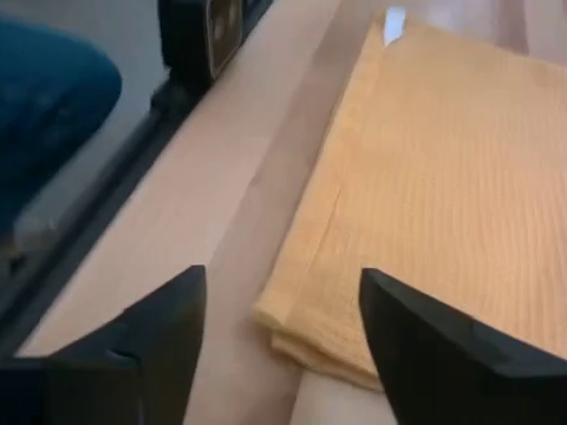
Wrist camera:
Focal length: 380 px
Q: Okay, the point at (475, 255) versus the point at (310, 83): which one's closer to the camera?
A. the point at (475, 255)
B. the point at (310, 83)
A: A.
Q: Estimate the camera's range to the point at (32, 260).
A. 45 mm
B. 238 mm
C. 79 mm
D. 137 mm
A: D.
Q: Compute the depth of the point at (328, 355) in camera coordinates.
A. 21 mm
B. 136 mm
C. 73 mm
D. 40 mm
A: B.
